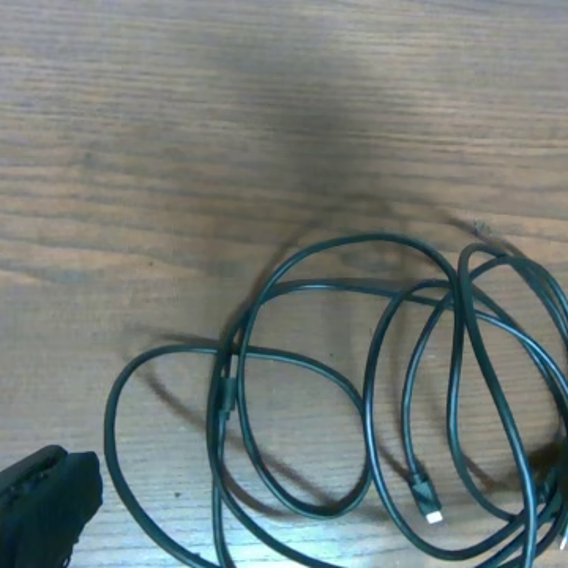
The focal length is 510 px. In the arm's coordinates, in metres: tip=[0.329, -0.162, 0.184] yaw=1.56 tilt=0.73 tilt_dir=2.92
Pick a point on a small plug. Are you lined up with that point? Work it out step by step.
Small plug: pixel (423, 491)
Spot straight below the gripper: (260, 435)
Offset right in the image ≈ 0.089 m
Offset up in the image ≈ -0.029 m
Image right, in the arm's axes = (cos(yaw), sin(yaw)) = (cos(1.56), sin(1.56)) = (0.011, 1.000)
Image up, in the arm's axes = (-sin(yaw), cos(yaw)) = (-1.000, 0.011)
Move = offset right · image right + offset up · image up = 0.089 · (0.011, 1.000) + (-0.029) · (-1.000, 0.011) = (0.030, 0.089) m
Goal = tip + move = (0.329, -0.162) + (0.030, 0.089) = (0.359, -0.073) m
Distance to move = √(0.030² + 0.089²) = 0.094 m
Lined up (within 0.02 m)? 0.094 ≥ 0.02, so no
